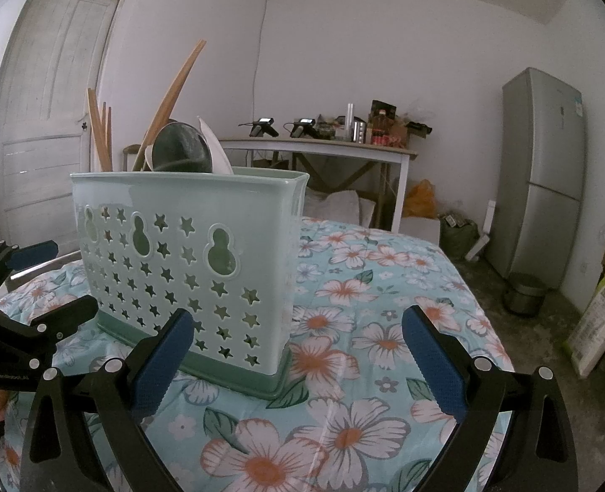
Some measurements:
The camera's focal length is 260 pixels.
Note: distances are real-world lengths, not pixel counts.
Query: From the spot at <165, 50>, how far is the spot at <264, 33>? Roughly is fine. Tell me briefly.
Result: Estimated: 1.4 meters.
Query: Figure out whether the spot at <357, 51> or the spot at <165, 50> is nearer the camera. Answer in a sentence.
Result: The spot at <165, 50> is closest.
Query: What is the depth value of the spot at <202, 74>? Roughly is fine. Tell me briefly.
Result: About 1.8 meters.
